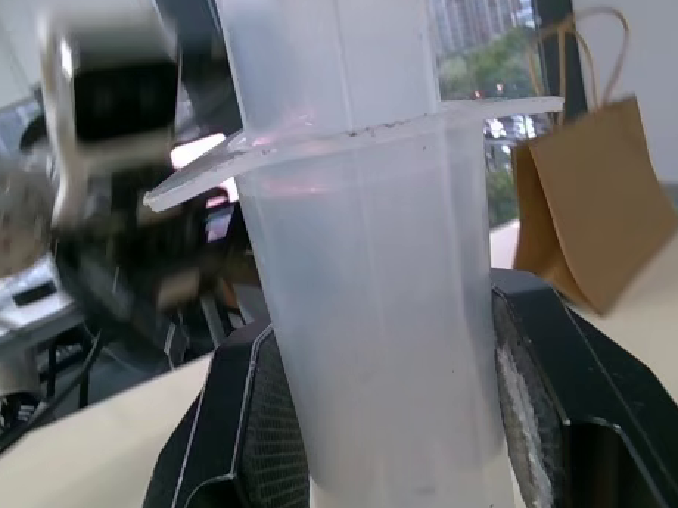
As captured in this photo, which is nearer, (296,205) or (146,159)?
(296,205)

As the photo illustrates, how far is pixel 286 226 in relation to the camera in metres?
0.078

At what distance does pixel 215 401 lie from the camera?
0.072 metres

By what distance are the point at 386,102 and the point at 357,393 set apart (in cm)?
4.0

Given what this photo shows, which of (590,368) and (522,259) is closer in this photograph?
(590,368)

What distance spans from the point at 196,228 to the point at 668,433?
0.648 ft

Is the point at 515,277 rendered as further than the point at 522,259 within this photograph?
No

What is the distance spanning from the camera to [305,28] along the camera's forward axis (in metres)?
0.075

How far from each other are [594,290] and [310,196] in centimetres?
45.7

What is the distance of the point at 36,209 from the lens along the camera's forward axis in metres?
0.276

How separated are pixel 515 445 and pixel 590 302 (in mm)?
430

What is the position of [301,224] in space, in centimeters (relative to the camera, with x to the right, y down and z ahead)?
(-0.5, -0.4, 7.7)

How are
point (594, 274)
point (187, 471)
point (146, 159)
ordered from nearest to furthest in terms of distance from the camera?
point (187, 471)
point (146, 159)
point (594, 274)

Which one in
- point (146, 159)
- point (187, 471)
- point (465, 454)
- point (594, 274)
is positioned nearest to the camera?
point (187, 471)

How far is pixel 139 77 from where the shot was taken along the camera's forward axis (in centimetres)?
20.8

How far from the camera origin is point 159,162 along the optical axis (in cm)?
21.8

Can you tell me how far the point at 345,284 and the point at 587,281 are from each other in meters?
0.446

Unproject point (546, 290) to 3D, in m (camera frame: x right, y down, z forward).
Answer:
(0.029, 0.005, 0.083)

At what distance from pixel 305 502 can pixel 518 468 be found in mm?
31

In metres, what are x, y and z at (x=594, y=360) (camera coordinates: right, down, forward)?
(0.030, 0.012, 0.068)

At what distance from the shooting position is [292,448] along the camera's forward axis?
8.3 centimetres

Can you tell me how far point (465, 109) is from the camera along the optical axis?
0.251 ft

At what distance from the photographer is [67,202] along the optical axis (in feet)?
0.706
